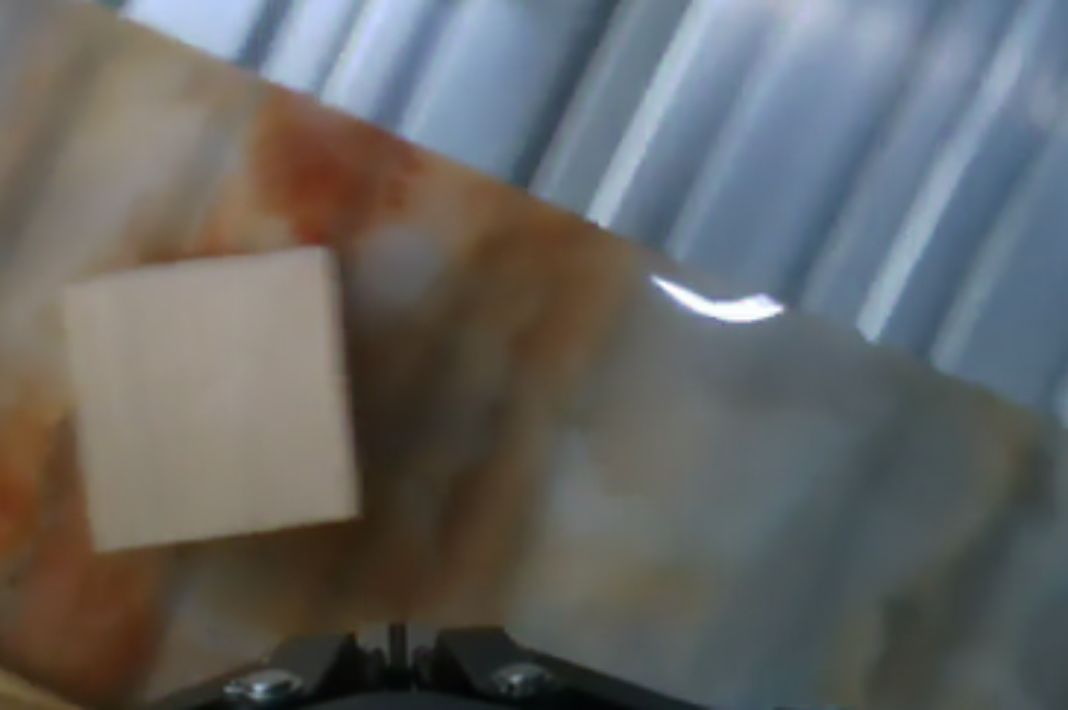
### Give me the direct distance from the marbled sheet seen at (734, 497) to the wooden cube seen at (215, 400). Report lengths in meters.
0.150 meters.

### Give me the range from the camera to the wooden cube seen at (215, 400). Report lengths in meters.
0.293 meters.

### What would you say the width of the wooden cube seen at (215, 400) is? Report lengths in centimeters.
6.0 centimeters.

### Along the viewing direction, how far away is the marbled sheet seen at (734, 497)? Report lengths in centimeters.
35.9 centimeters.

